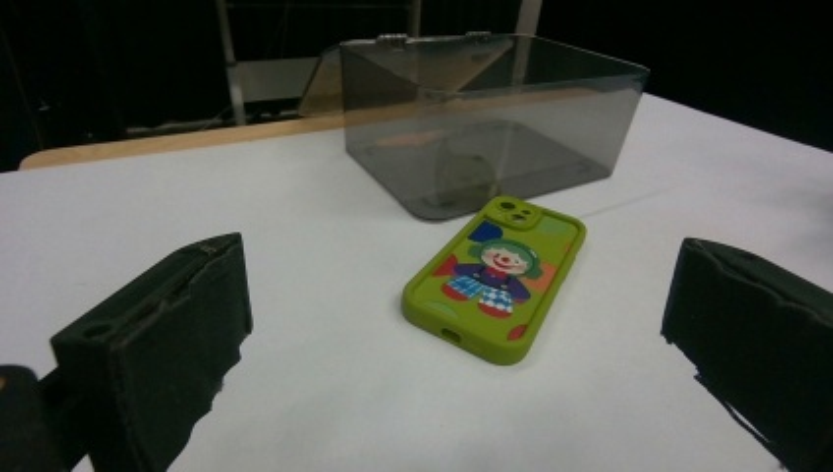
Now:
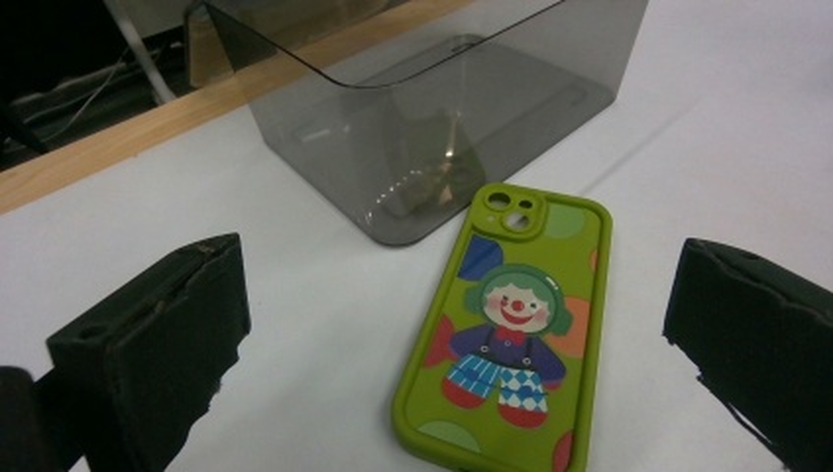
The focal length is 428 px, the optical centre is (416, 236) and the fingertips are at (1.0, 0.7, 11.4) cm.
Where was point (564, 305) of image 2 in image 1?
[539, 266]
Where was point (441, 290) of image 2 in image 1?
[453, 241]
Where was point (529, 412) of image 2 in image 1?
[499, 310]
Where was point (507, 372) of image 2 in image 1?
[489, 289]
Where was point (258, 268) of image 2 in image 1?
[321, 216]
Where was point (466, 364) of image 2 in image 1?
[461, 280]
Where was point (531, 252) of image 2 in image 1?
[523, 236]
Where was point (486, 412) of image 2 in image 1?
[469, 304]
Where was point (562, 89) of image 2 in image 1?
[573, 163]
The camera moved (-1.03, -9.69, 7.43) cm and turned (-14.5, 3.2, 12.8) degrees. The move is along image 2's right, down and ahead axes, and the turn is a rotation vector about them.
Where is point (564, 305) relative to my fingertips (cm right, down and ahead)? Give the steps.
Same point in image 1: (539, 266)
Lens distortion: small
Corrected for the turn = (539, 266) rotated by (14.5, -3.2, -12.8) degrees = (507, 132)
Disparity in y = 132 - 305 = -173 px
Pixels from centre = 132 - 236 = -104 px
Depth = (focal length × move down - pixels from centre × move ahead) / disparity = (428 × (-9.69) - (-104) × 7.43) / (-173) = (-4147.32 - (-772.72)) / (-173) = -3374.6 / (-173) = 19.5 cm
Right of the camera = (x - centre x) × depth / focal length = (564 - 416) × 19.5 / 428 = 6.7 cm
Down from the camera = (y - centre y) × depth / focal length = (305 - 236) × 19.5 / 428 = 3.1 cm
From the fingertips = (right, down, depth) - fingertips = (6.7, 3.1, 19.5) - (1.0, 0.7, 11.4) = (5.7, 2.4, 8.1) cm
Between the fingers? no
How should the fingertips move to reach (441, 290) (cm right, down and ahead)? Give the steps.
Same point in image 1: (453, 241)
Lens distortion: small
Corrected for the turn = (453, 241) rotated by (14.5, -3.2, -12.8) degrees = (418, 126)
Disparity in y = 126 - 290 = -164 px
Pixels from centre = 126 - 236 = -110 px
Depth = (focal length × move down - pixels from centre × move ahead) / disparity = (428 × (-9.69) - (-110) × 7.43) / (-164) = (-4147.32 - (-817.3)) / (-164) = -3330.02 / (-164) = 20.3 cm
Right of the camera = (x - centre x) × depth / focal length = (441 - 416) × 20.3 / 428 = 1.2 cm
Down from the camera = (y - centre y) × depth / focal length = (290 - 236) × 20.3 / 428 = 2.6 cm
From the fingertips = (right, down, depth) - fingertips = (1.2, 2.6, 20.3) - (1.0, 0.7, 11.4) = (0.2, 1.9, 8.9) cm
Between the fingers? no
